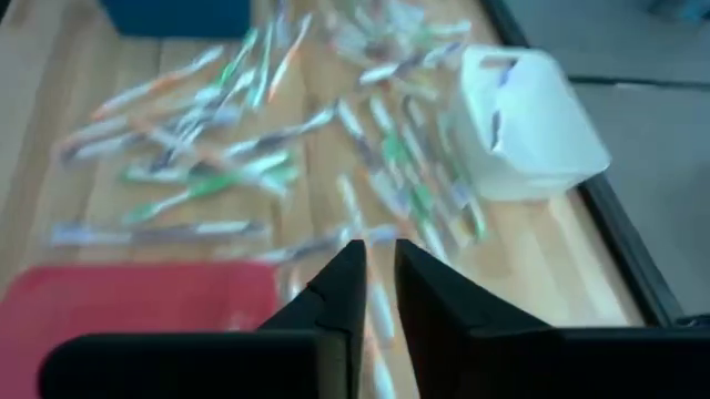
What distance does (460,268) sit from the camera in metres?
0.390

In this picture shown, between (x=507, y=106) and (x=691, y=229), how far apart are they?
1.710m

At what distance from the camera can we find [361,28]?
55.6 centimetres

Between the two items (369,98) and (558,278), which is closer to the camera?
(558,278)

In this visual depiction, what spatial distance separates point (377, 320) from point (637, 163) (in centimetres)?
199.1

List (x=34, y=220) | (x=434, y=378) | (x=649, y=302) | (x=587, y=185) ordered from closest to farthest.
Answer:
(x=434, y=378), (x=34, y=220), (x=649, y=302), (x=587, y=185)

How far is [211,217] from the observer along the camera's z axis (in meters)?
0.370

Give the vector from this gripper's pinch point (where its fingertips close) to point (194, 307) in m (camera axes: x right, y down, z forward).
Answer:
(-0.152, 0.082, 0.215)

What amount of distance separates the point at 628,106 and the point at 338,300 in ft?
8.198

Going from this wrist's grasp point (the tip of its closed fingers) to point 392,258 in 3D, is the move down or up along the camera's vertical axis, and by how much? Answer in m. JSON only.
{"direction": "down", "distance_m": 0.048}

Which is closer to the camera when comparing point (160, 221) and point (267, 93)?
point (160, 221)

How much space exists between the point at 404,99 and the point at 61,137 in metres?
0.409

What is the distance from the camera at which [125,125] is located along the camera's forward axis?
402 mm

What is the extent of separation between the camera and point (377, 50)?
53.5 cm

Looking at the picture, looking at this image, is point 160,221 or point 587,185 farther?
point 587,185

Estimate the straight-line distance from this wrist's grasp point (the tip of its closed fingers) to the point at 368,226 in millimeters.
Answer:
286

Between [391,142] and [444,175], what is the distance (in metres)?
0.078

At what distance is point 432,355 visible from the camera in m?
0.073

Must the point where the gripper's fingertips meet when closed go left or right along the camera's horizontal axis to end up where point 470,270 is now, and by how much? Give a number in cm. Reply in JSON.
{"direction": "right", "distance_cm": 11.8}

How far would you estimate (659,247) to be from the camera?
1515 millimetres

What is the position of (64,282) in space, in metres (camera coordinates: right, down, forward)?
(-0.253, 0.076, 0.315)

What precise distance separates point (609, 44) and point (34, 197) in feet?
9.473

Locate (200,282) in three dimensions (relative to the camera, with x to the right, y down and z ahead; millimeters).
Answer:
(-142, 80, 336)

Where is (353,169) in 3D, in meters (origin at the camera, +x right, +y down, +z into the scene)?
(0.002, -0.032, 0.432)

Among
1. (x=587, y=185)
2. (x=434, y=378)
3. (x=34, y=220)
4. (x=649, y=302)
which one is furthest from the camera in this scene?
(x=587, y=185)

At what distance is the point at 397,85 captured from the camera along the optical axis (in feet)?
1.680

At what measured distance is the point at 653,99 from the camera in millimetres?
2052
